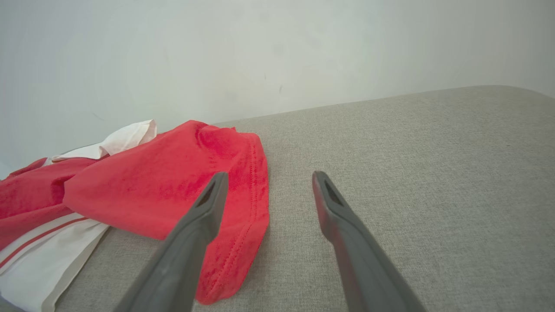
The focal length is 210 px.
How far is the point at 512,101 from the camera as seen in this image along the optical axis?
0.28 metres

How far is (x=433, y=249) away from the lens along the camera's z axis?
145mm

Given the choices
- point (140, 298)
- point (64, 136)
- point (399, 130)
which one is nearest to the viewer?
point (140, 298)

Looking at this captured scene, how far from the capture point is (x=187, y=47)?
0.49m

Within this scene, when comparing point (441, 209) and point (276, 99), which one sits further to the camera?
point (276, 99)

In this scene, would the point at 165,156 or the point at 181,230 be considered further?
the point at 165,156

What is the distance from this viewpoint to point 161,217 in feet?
0.61

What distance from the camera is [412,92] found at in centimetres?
49.9

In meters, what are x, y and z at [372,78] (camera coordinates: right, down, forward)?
(0.221, -0.178, 0.492)

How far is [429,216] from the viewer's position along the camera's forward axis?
0.16 meters

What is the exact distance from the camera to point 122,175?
214 mm

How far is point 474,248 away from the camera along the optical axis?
0.458 ft

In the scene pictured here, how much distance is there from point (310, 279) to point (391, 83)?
0.50 metres

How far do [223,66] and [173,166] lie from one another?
35.6cm

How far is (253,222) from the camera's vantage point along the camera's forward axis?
177 millimetres

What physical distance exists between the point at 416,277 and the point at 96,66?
2.436ft

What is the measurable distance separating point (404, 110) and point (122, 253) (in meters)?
0.38

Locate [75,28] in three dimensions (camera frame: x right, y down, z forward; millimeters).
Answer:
(-480, -301, 478)

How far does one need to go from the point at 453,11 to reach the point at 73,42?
0.86 m

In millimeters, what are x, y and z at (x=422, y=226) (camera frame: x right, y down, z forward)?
(109, 54, 158)

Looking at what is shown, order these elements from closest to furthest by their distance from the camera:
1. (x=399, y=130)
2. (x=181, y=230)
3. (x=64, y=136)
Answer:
1. (x=181, y=230)
2. (x=399, y=130)
3. (x=64, y=136)

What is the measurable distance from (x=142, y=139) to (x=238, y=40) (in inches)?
11.60

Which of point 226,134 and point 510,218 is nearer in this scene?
point 510,218
